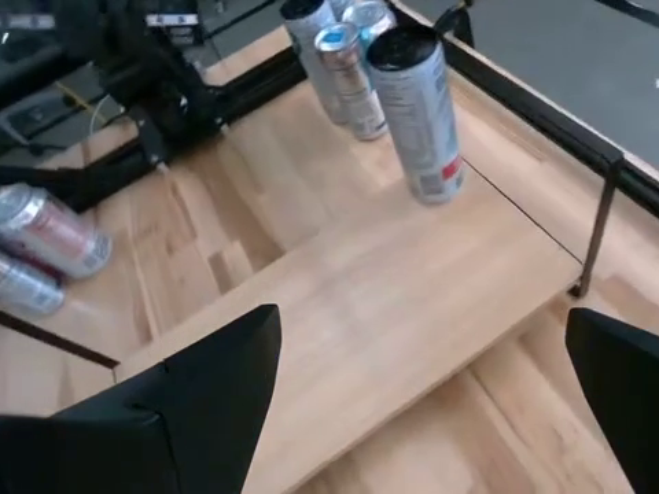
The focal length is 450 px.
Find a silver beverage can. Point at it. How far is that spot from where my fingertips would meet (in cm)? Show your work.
Where the fingertips would meet: pixel (435, 322), depth: about 10.9 cm
Silver beverage can: pixel (337, 41), depth: about 47.7 cm
Forward = object depth - fingertip depth = 47.7 - 10.9 = 36.8 cm
Right of the fingertips: about -7.0 cm
Down from the fingertips: about -24.0 cm
Total distance = sqrt(forward^2 + right^2 + down^2) = sqrt(36.8^2 + (-7.0)^2 + (-24.0)^2) = 44.5 cm
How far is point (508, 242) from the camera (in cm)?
39.3
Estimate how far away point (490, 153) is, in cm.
51.2
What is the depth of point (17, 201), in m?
0.487
